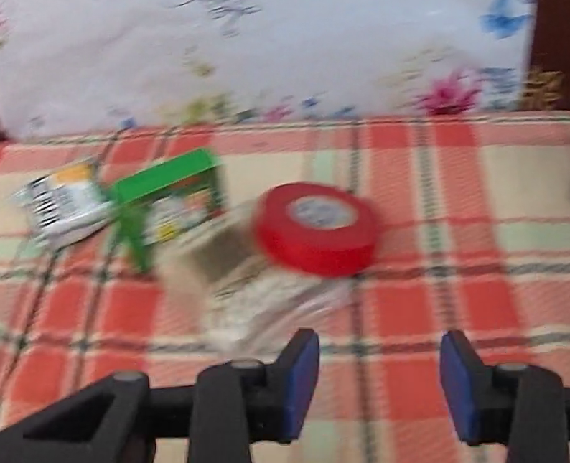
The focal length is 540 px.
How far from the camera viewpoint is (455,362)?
11.5 cm

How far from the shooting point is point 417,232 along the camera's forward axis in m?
0.310

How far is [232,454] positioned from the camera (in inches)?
2.85

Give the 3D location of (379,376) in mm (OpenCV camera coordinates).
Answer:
(43, 69, 245)

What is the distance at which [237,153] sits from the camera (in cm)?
38.4

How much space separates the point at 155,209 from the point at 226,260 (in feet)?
0.157

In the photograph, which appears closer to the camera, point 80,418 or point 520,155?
point 80,418

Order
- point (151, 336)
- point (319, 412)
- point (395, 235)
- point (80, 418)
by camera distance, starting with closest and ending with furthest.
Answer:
1. point (80, 418)
2. point (319, 412)
3. point (151, 336)
4. point (395, 235)

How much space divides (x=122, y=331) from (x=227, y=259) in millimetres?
71

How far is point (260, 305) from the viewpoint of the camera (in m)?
0.262

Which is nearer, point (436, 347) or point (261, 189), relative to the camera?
point (436, 347)

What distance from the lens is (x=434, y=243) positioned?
0.989 feet

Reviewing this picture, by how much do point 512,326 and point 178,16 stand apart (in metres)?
0.313

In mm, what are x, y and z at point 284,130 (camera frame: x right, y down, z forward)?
(-1, -77, 404)

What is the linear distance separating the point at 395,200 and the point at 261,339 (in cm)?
12.9

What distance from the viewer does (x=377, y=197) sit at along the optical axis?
335 mm

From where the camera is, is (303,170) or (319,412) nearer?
(319,412)

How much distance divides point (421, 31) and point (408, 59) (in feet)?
0.081

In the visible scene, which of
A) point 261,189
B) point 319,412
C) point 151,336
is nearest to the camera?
point 319,412

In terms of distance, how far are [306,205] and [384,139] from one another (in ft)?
0.370

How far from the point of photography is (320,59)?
39.3 centimetres

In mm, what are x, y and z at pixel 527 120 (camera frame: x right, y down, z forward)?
(190, -89, 386)

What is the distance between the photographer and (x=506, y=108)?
41.0cm
